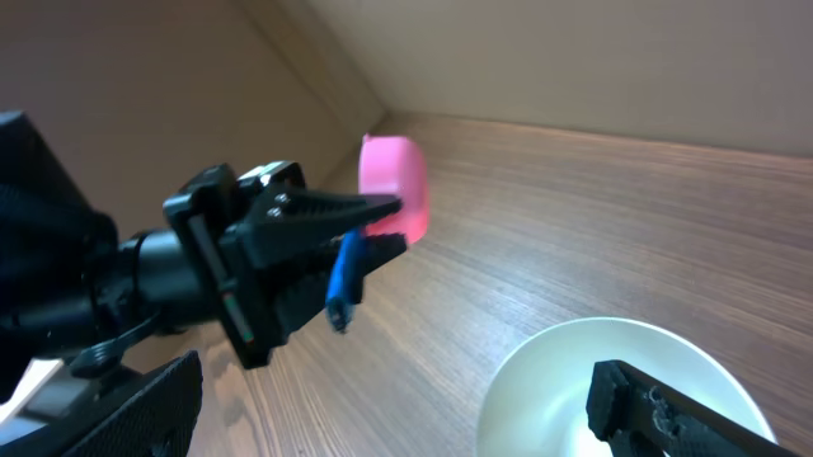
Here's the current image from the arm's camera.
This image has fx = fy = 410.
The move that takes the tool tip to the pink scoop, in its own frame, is 1 cm to the left, 1 cm up and 16 cm forward.
